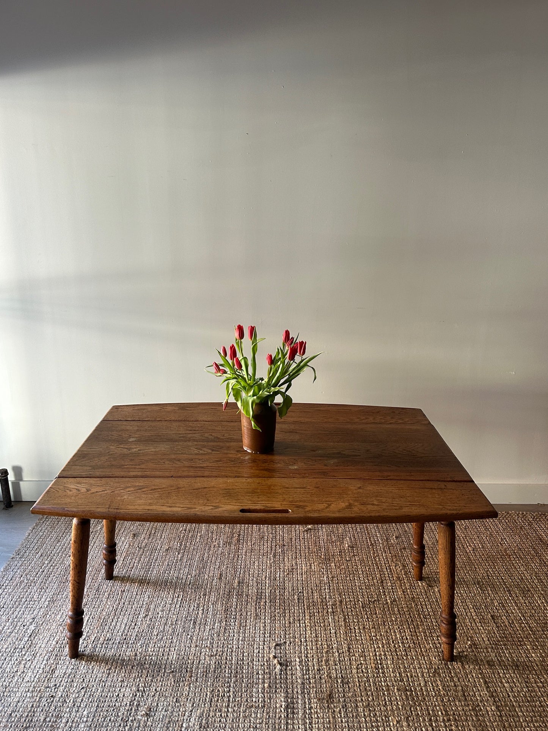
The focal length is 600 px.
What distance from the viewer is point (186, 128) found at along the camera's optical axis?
256 centimetres

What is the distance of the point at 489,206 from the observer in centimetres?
264

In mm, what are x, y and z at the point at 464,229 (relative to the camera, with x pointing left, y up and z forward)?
(-847, 603, 2668)

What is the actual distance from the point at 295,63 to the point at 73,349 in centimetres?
160

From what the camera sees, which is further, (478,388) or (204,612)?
(478,388)

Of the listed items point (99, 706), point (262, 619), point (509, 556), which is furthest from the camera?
point (509, 556)

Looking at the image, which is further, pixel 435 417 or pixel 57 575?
pixel 435 417

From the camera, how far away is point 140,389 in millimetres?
2871

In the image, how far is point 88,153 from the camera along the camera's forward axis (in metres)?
2.59

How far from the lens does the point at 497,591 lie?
2.29m

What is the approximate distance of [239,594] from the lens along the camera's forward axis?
2246 mm

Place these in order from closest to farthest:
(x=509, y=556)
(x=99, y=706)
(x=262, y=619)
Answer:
(x=99, y=706) < (x=262, y=619) < (x=509, y=556)

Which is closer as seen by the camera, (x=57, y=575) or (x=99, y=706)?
(x=99, y=706)

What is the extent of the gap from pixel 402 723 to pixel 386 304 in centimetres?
167

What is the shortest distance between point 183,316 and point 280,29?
127cm

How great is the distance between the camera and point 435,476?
1.87 meters

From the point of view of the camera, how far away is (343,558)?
248 cm

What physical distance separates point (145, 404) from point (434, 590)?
1.34m

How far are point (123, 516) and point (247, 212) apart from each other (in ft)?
4.96

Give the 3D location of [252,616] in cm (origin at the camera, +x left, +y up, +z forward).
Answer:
(8, -89, 213)

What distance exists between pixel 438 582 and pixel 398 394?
0.88 m

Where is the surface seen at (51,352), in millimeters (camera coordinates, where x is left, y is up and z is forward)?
(1046, 61, 2824)

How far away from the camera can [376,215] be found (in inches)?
104
